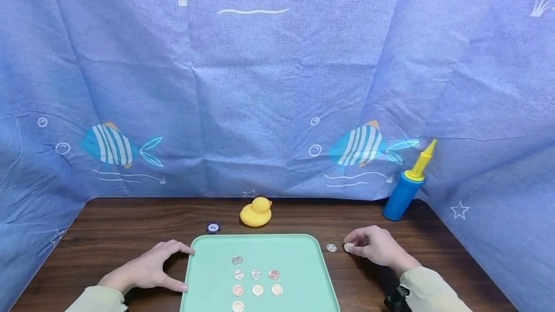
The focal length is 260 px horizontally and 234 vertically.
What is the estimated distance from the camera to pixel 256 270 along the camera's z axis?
1.850 feet

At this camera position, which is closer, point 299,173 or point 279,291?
point 279,291

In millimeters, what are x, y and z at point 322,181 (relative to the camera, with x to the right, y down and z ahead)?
(119, 78, 729)

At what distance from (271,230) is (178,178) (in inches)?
11.49

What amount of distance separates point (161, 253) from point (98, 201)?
1.157 feet

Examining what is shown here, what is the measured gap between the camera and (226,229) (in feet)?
2.159

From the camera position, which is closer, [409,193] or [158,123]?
[158,123]

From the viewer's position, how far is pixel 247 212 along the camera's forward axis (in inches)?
26.58

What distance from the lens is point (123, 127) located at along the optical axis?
0.567 meters

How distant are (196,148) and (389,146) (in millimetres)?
482

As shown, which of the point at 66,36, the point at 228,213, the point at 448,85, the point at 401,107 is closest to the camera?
the point at 66,36

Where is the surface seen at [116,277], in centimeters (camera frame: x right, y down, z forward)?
(-29.2, 24.5, 43.4)

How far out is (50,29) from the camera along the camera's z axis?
1.476 feet

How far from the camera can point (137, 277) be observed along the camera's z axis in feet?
1.482

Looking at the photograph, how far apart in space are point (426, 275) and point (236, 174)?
17.86 inches

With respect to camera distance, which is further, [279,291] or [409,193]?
[409,193]

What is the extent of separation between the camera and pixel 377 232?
57.9cm

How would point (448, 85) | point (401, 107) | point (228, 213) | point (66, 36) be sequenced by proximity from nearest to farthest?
point (66, 36) → point (448, 85) → point (401, 107) → point (228, 213)

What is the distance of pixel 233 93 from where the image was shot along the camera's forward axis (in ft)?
1.804

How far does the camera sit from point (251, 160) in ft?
2.129

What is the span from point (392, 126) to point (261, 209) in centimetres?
39.0

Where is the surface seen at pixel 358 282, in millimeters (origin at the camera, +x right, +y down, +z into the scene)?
(173, 306, 581)

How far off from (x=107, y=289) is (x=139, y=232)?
8.84 inches
